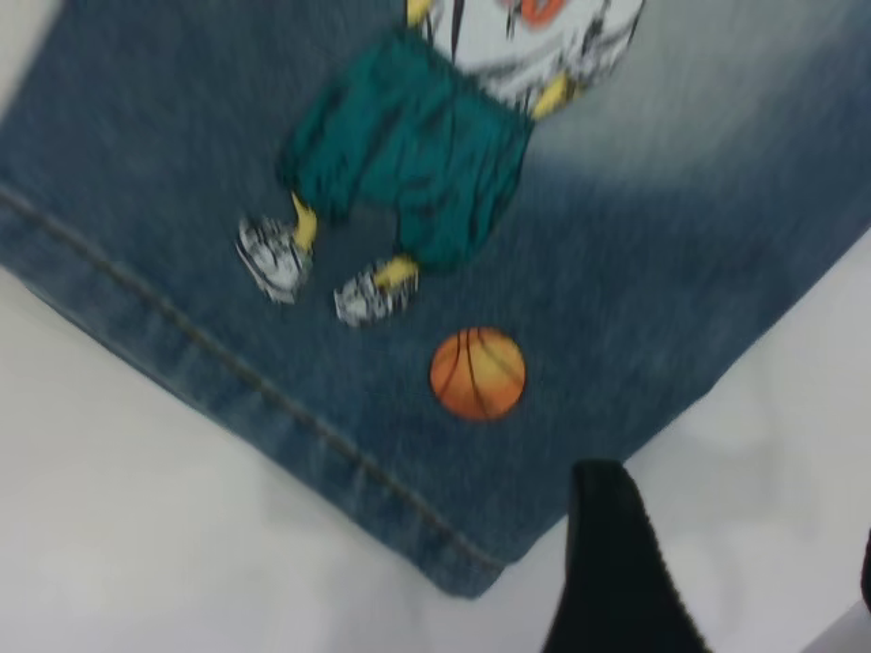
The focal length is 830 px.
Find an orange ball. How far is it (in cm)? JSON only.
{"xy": [477, 374], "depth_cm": 24.6}
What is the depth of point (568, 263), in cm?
24.2
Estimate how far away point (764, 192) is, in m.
0.241
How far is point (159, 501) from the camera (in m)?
0.248
